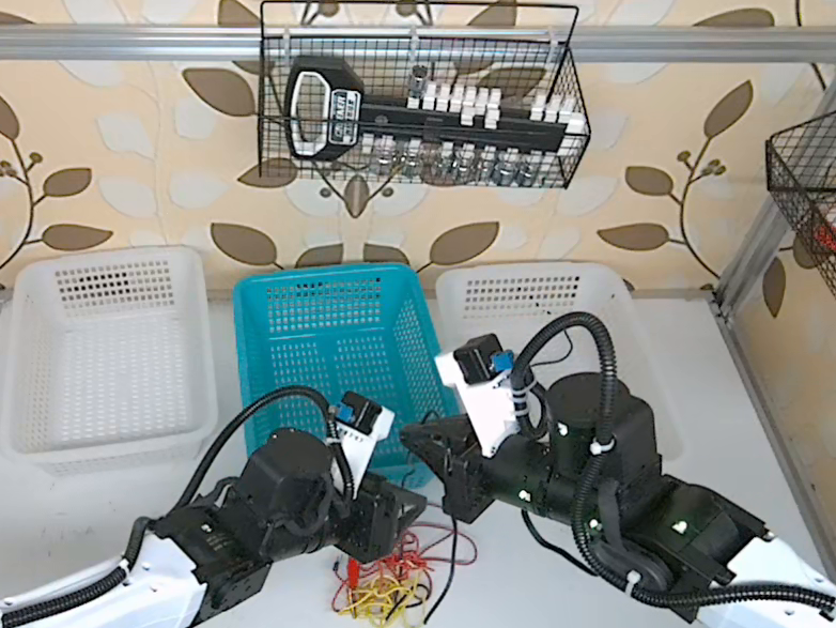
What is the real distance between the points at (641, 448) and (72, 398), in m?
0.801
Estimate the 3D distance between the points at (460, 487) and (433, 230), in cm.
62.5
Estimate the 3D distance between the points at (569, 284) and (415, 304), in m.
0.234
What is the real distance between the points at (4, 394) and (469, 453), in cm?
61.6
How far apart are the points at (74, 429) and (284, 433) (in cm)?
52.4
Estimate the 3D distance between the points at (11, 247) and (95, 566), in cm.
79.3
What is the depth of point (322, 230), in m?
1.167
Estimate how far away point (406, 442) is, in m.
0.716
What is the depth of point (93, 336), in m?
1.177
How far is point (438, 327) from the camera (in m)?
1.043
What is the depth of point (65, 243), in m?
1.198
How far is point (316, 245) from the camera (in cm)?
118.4
